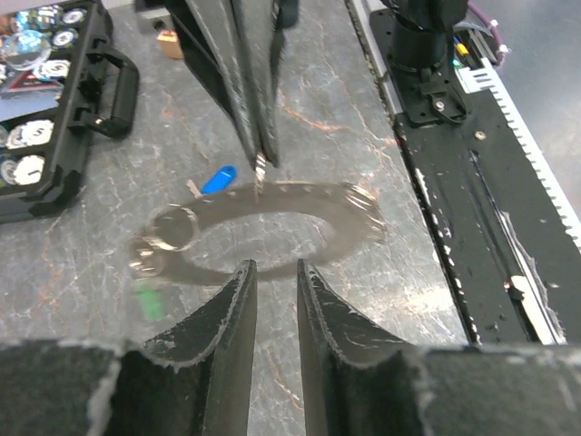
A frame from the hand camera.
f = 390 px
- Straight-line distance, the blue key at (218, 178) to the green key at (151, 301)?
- ~0.149 meters.
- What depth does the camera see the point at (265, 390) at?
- ~0.339 meters.
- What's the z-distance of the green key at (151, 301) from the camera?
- ~0.388 meters.
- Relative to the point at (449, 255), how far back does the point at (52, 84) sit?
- ~0.103 meters.
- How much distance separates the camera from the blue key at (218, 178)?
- ~0.440 meters.
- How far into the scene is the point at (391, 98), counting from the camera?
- ~0.468 meters.
